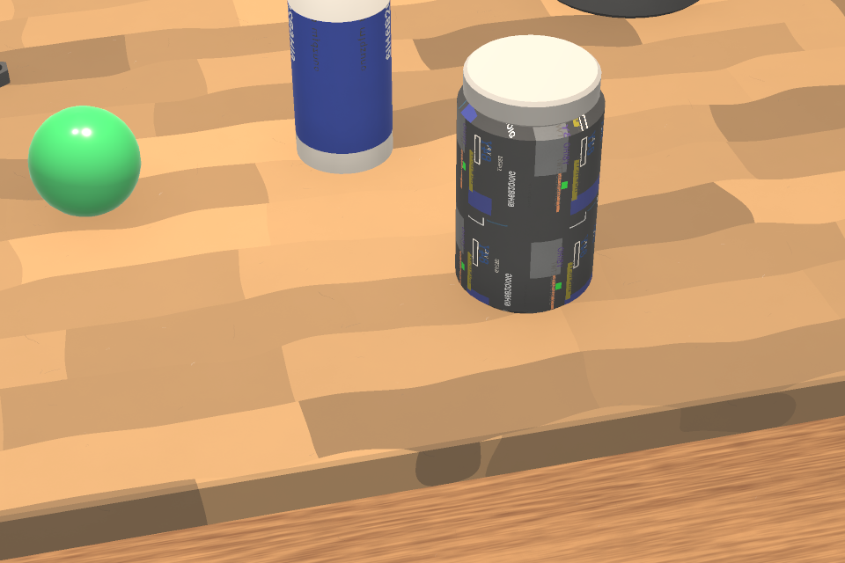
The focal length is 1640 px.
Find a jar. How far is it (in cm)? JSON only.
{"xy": [527, 172], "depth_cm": 84.2}
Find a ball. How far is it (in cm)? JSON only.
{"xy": [84, 161], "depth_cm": 93.8}
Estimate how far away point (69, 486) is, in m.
0.804
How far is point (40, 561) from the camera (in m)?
1.985
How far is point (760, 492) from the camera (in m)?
2.072
